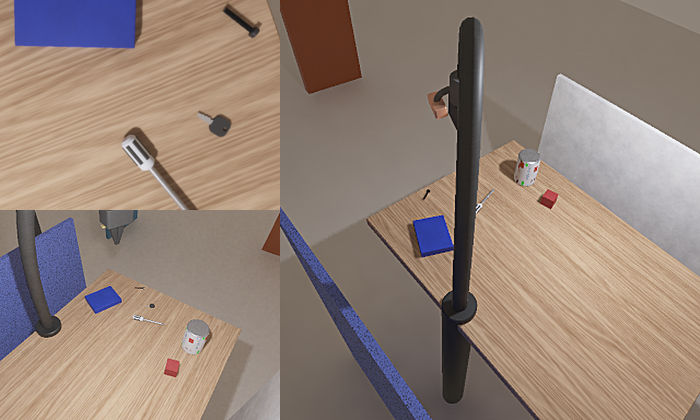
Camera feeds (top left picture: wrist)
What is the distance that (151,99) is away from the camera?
411 millimetres

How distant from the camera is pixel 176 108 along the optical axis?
0.414m

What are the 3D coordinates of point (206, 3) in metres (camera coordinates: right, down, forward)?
(0.068, -0.104, 0.396)

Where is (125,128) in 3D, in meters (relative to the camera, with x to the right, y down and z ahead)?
(-0.016, 0.025, 0.415)

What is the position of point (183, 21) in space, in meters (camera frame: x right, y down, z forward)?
(0.045, -0.086, 0.398)

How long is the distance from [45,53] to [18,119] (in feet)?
0.253

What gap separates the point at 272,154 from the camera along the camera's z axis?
0.430m

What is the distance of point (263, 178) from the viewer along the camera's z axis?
17.12 inches

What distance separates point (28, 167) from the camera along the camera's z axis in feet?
1.367

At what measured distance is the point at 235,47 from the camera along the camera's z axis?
406 millimetres

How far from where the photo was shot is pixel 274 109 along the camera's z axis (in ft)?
1.381

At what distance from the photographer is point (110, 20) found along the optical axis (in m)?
0.371

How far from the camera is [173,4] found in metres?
0.394
